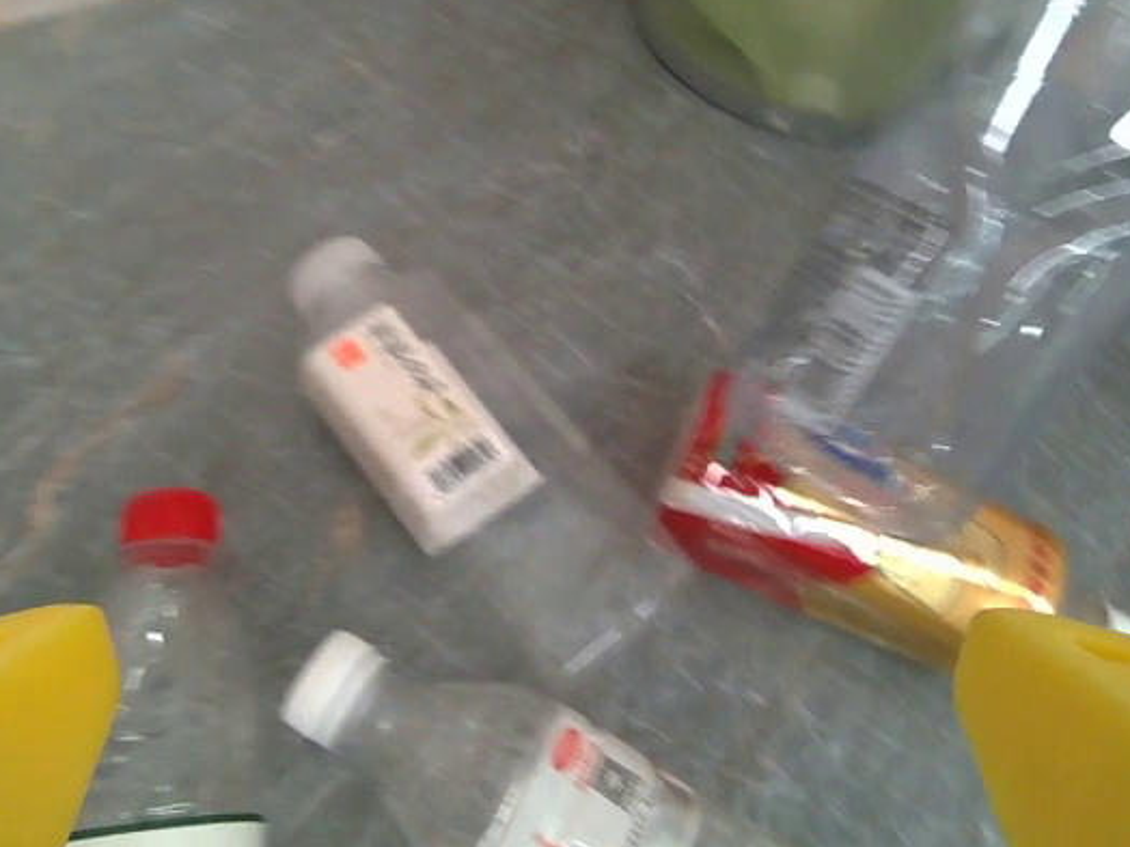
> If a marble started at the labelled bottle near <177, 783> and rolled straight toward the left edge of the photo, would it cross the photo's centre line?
no
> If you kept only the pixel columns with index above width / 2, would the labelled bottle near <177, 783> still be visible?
no
